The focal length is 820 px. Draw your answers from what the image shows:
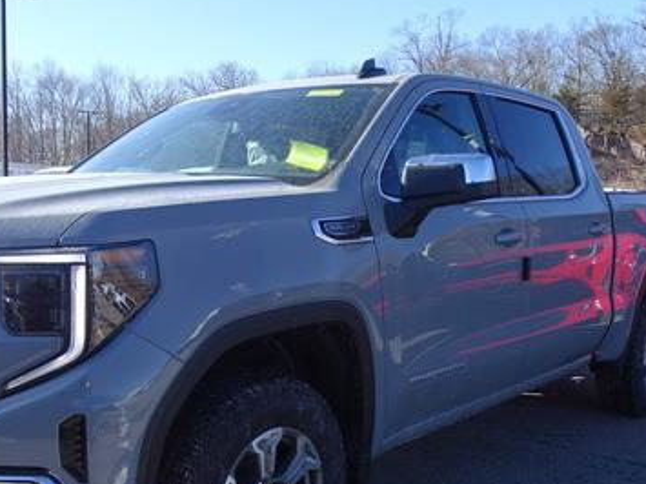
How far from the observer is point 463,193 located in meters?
3.41

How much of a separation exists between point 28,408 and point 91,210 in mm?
583

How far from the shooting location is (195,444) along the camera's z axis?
7.74 ft

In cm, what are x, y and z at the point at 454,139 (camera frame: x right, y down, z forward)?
(59, -47, 388)

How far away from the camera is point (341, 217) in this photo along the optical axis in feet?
9.56

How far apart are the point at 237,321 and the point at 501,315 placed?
1761mm

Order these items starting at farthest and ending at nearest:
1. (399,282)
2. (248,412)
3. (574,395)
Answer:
(574,395)
(399,282)
(248,412)

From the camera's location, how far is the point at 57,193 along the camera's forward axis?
2.49 m

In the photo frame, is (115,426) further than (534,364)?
No

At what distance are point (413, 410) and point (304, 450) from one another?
0.72 metres

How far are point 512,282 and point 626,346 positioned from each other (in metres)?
2.01

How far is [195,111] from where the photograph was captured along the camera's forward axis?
13.4ft

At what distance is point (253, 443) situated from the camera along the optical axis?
101 inches

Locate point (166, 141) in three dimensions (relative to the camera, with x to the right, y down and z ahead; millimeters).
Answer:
(-747, -481, 3885)

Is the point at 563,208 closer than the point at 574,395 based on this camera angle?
Yes

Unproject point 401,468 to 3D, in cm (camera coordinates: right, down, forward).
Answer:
(43, 126, 455)

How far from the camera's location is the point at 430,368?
3363 mm

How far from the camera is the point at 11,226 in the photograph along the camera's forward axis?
7.02 ft

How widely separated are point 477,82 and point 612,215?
1443 mm

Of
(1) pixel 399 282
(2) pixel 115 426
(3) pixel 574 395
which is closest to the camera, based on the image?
(2) pixel 115 426

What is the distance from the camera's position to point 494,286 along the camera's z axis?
3.73 m

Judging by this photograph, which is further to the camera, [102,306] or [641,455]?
[641,455]

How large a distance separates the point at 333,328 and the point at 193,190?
707 mm
